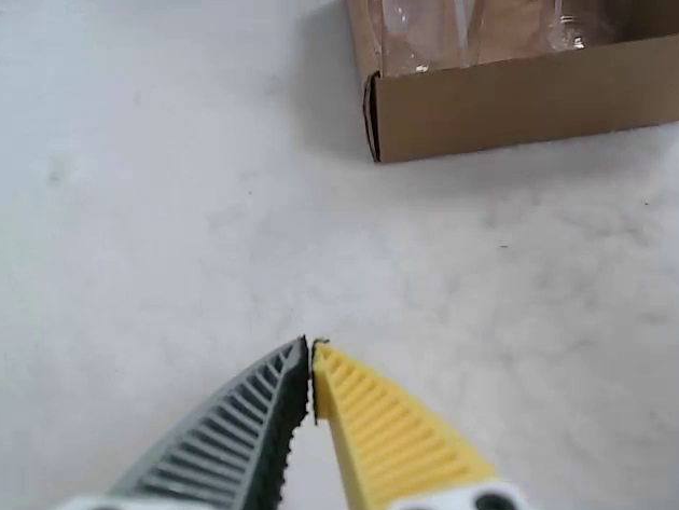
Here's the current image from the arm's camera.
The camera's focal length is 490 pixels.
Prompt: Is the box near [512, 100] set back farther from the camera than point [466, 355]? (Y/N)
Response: Y

